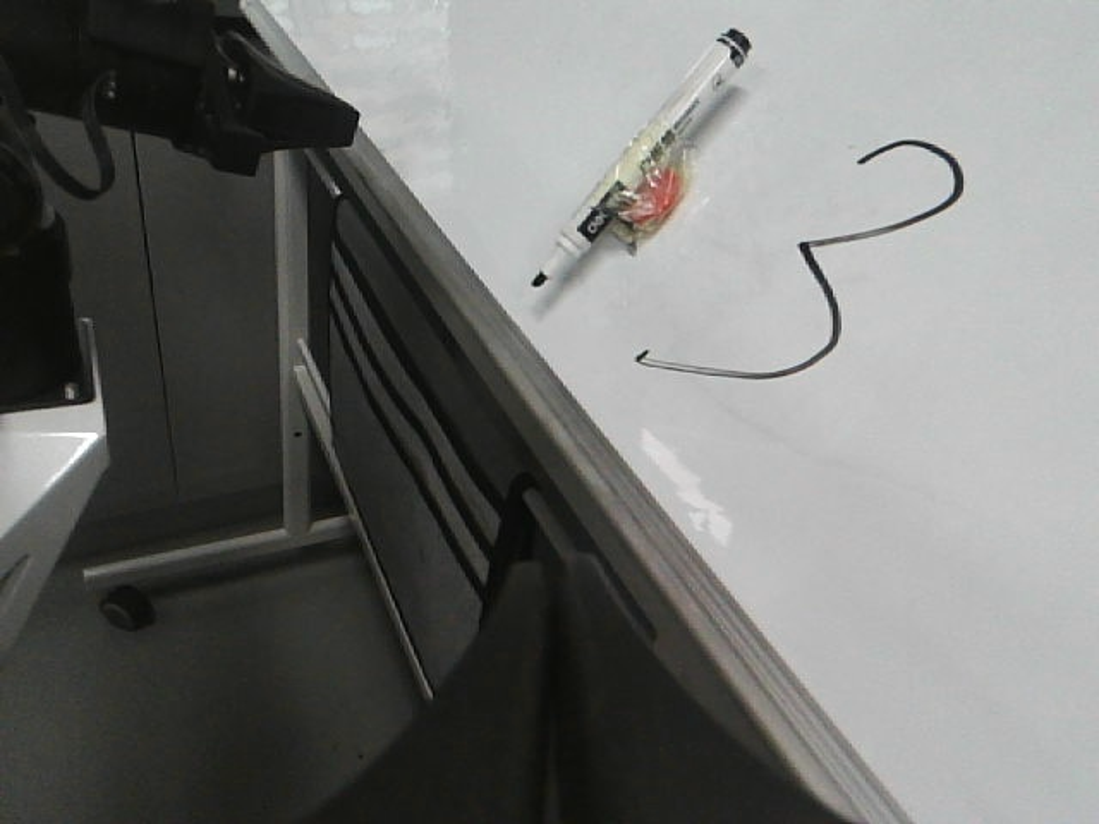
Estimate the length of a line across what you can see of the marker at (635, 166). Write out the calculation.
True size ≈ 13.9 cm
Edge pixels: (537, 285), (744, 38)
Size in the image = √((744 − 537)² + (285 − 38)²) = 322 px
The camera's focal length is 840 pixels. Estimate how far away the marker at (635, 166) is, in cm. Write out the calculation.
Distance = focal length × true size / size in the image = 840 × 13.9 / 322 = 36.3 cm
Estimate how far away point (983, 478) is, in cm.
25.4
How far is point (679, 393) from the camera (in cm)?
32.7
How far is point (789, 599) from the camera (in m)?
0.269
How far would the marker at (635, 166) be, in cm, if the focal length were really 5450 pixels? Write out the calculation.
Distance = focal length × true size / size in the image = 5450 × 13.9 / 322 = 235.3 cm
